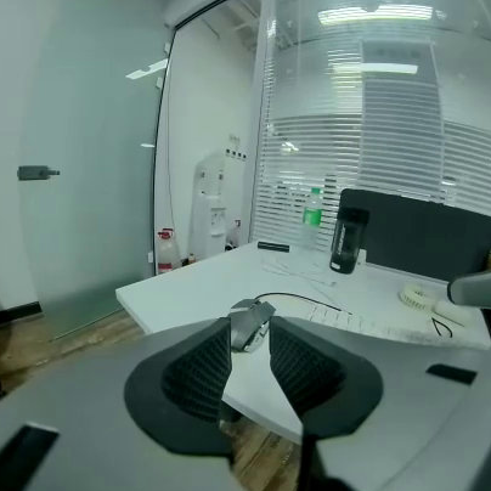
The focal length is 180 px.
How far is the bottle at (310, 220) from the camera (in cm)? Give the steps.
True size: about 21.3 cm
Edge pixels: (308, 248), (314, 187)
Size in the image = sqrt((314 - 308)^2 + (248 - 187)^2) = 61 px
Distance from the camera = focal length * true size / size in the image = 180 * 21.3 / 61 = 62.9 cm
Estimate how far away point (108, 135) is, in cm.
91.9
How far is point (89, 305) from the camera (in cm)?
96.0
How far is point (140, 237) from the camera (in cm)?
128.4
